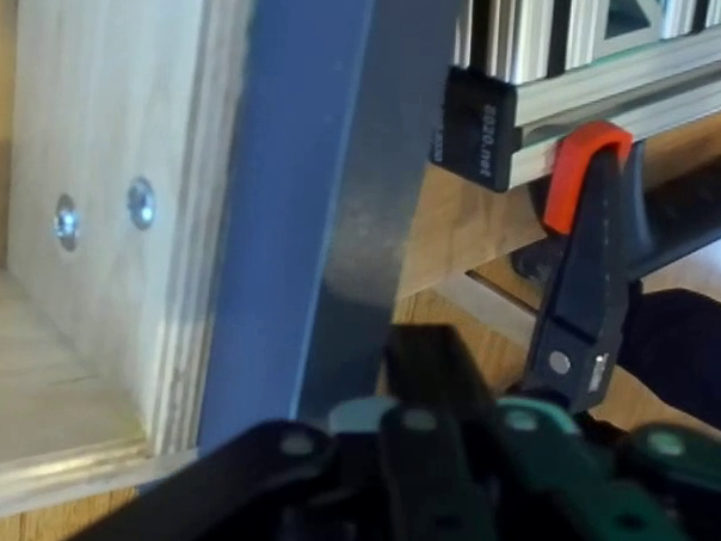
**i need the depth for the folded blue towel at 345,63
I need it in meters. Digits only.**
Can't see any folded blue towel

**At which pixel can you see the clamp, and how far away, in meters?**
583,263, 0.325 m

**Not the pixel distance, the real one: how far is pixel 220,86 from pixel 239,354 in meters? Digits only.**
0.049

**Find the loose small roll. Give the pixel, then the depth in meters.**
No loose small roll in view

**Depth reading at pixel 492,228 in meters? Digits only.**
0.366

